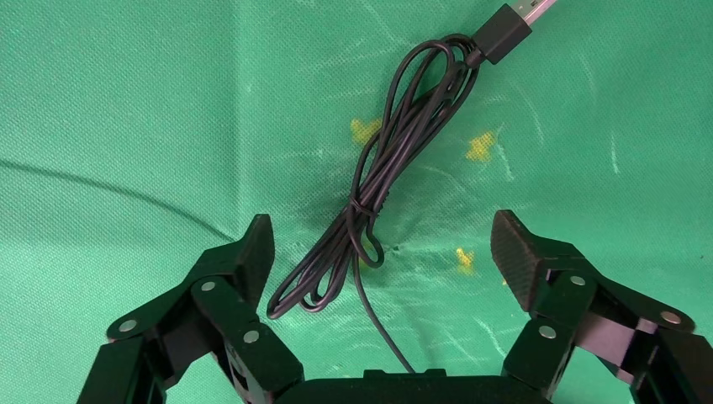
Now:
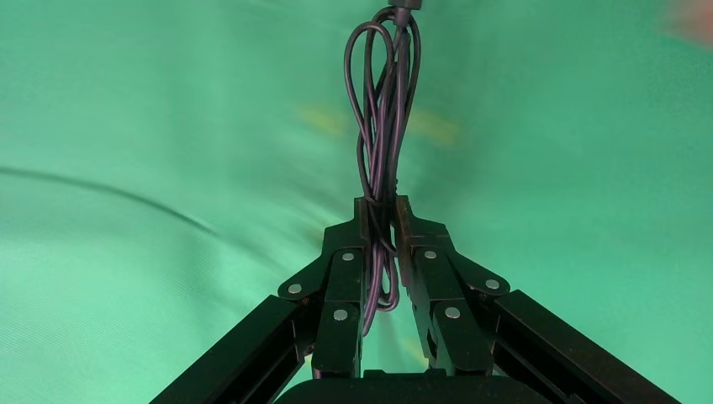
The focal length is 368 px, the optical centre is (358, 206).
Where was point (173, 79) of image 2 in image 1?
[267, 99]
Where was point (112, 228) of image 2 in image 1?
[185, 259]
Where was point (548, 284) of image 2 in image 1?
hidden
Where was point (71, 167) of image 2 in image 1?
[148, 190]
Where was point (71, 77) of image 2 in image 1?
[157, 92]
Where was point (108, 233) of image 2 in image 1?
[181, 264]
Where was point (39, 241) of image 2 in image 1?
[109, 269]
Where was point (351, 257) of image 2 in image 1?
on the gripper
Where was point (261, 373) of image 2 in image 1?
on the gripper
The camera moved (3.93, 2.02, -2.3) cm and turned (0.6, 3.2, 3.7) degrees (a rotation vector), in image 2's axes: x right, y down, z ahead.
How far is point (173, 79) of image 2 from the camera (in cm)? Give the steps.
Match in image 1: (267, 99)
Lens distortion: small
Corrected for the turn = (267, 99) rotated by (-0.6, -3.2, -3.7) degrees = (238, 108)
Disparity in x = 238 - 173 = 65 px
Pixels from centre = 238 - 358 = -120 px
Depth = (focal length * move right - pixels from centre * move ahead) / disparity = (368 * 3.93 - (-120) * (-2.3)) / 65 = (1446.24 - 276) / 65 = 1170.24 / 65 = 18.0 cm
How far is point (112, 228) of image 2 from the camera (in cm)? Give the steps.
Match in image 1: (185, 259)
Lens distortion: small
Corrected for the turn = (185, 259) rotated by (-0.6, -3.2, -3.7) degrees = (163, 277)
Disparity in x = 163 - 112 = 51 px
Pixels from centre = 163 - 358 = -195 px
Depth = (focal length * move right - pixels from centre * move ahead) / disparity = (368 * 3.93 - (-195) * (-2.3)) / 51 = (1446.24 - 448.5) / 51 = 997.74 / 51 = 19.6 cm
